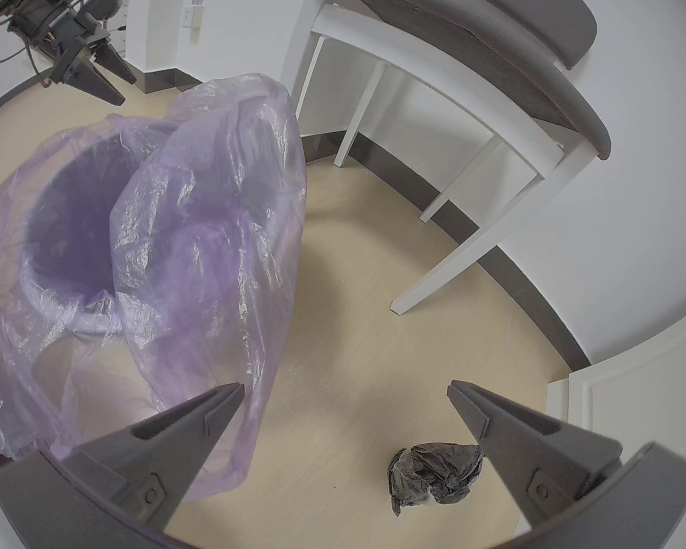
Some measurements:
how far away is the surface at 518,239 from the camera in this shot
Measure in cm. About 56.9 centimetres.
I'm wondering how far the surface at 544,326 is from the surface at 480,418. Measure in cm. About 91.7 centimetres.
Report the depth value at the surface at 480,418. Measure in cm. About 6.4 centimetres.
Give me the depth of the surface at 413,109. Measure in cm. About 54.2 centimetres.
Straight-line distance, the surface at 448,364 to the surface at 413,109? Measure in cm. About 68.6 centimetres.
What's the distance to the surface at 448,364 from the camera position? Measure in cm. About 43.3 centimetres.
Need depth of the surface at 544,326 from the camera. Measure in cm. About 63.4 centimetres.
depth of the surface at 310,86
Measure in cm. About 40.7 centimetres.
